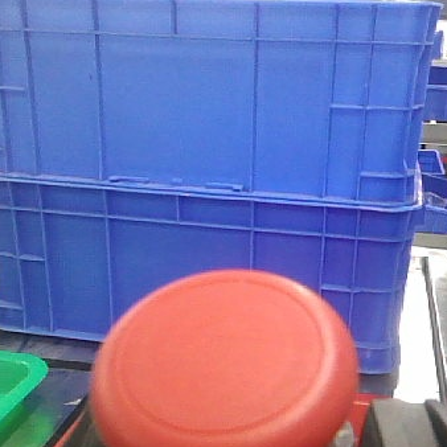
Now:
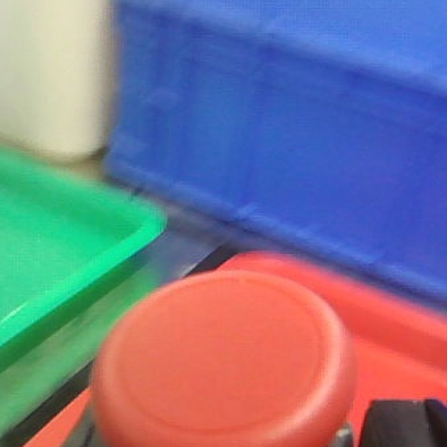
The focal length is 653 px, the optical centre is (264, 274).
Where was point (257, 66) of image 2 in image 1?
[103, 211]
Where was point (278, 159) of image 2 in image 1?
[141, 281]
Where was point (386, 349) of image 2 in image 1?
hidden
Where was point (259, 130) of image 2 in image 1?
[119, 261]
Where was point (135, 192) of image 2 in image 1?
[22, 340]
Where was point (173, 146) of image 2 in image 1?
[48, 292]
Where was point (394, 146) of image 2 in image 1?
[231, 248]
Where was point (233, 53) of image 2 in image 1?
[80, 205]
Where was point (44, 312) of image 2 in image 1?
out of view
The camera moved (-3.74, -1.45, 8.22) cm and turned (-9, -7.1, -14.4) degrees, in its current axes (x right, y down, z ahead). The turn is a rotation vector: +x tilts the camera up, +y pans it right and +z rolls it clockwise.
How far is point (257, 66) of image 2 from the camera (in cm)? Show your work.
Same point in image 1: (103, 211)
Lens distortion: small
Without the rotation = (103, 211) rotated by (9, 7.1, 14.4) degrees = (216, 80)
Parallax in x = 216 - 257 = -41 px
Pixels from centre = 216 - 264 = -48 px
Depth = (focal length * move right - pixels from centre * move ahead) / parallax = (653 * (-3.74) - (-48) * 8.22) / (-41) = (-2442.22 - (-394.56)) / (-41) = -2047.66 / (-41) = 49.9 cm
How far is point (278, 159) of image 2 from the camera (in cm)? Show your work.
Same point in image 1: (141, 281)
Lens distortion: small
Without the rotation = (141, 281) rotated by (9, 7.1, 14.4) degrees = (236, 159)
Parallax in x = 236 - 278 = -42 px
Pixels from centre = 236 - 264 = -28 px
Depth = (focal length * move right - pixels from centre * move ahead) / parallax = (653 * (-3.74) - (-28) * 8.22) / (-42) = (-2442.22 - (-230.16)) / (-42) = -2212.06 / (-42) = 52.7 cm
